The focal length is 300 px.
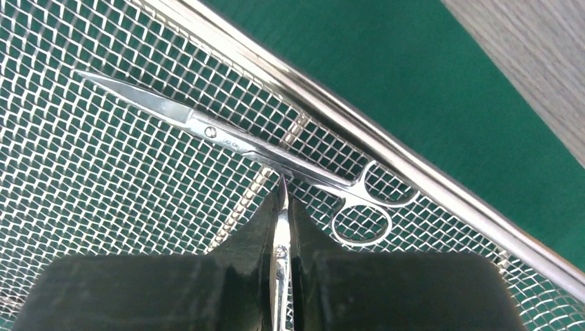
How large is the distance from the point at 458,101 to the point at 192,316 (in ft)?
0.456

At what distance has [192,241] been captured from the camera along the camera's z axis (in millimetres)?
167

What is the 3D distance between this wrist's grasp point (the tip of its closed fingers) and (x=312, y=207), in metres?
0.016

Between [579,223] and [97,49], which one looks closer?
[97,49]

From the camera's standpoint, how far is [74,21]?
0.388 ft

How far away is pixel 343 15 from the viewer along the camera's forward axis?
0.391 ft

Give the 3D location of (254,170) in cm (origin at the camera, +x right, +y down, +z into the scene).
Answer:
(-1.7, 0.1, 14.5)

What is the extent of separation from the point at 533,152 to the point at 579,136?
0.020m

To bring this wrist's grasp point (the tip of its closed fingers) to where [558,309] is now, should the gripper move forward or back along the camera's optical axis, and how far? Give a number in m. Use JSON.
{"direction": "forward", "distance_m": 0.027}

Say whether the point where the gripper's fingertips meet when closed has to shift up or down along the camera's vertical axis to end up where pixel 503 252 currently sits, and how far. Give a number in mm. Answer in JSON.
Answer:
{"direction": "down", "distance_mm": 28}

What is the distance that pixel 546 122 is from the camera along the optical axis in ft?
0.446

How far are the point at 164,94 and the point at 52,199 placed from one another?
91 mm

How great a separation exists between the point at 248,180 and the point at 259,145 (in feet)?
0.075

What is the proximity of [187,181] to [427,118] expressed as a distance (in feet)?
0.390

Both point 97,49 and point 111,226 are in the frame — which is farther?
point 111,226

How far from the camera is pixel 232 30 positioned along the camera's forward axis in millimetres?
112

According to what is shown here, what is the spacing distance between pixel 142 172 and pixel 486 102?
165mm

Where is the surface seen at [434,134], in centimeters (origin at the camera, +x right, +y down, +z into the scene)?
(6.8, -1.6, 13.9)

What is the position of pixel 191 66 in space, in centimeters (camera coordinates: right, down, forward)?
(-4.1, -4.3, 12.5)

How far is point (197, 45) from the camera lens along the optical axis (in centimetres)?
12.0

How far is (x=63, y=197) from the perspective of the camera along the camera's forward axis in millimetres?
157

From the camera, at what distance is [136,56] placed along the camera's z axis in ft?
0.404

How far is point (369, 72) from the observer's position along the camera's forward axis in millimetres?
128

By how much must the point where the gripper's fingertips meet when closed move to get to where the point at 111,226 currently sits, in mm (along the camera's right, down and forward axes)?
(-95, 13, 13)
